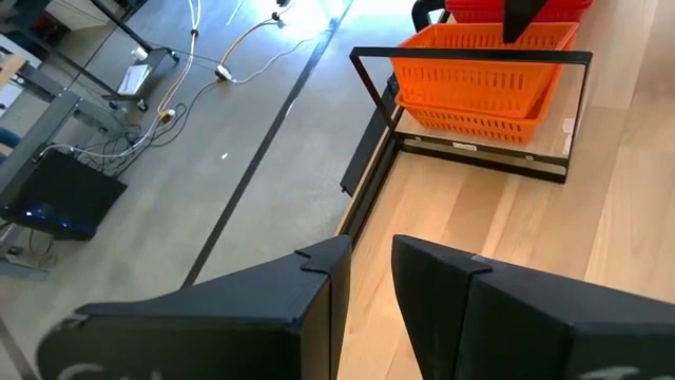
* **forward end effector travel left to the basket located at (475, 86):** 28.0 centimetres
* **side offset from the gripper to the basket located at (475, 86):** 13.2 centimetres to the right
